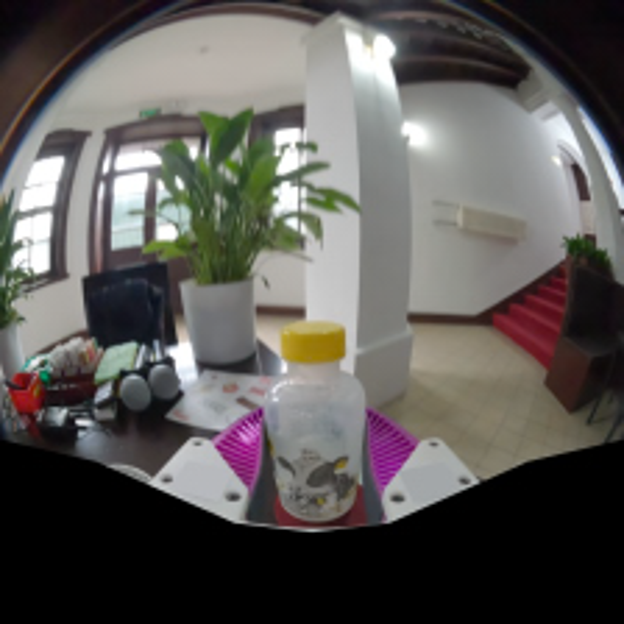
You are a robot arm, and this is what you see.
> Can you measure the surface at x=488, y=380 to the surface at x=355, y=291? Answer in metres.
1.393 metres
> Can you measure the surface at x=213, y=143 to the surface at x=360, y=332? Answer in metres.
1.012 metres
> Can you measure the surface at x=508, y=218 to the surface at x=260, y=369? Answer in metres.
3.557 metres
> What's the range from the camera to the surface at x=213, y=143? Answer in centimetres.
34.2 centimetres
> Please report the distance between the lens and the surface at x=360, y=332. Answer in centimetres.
116.5 centimetres
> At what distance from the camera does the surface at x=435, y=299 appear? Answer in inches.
113.6 inches
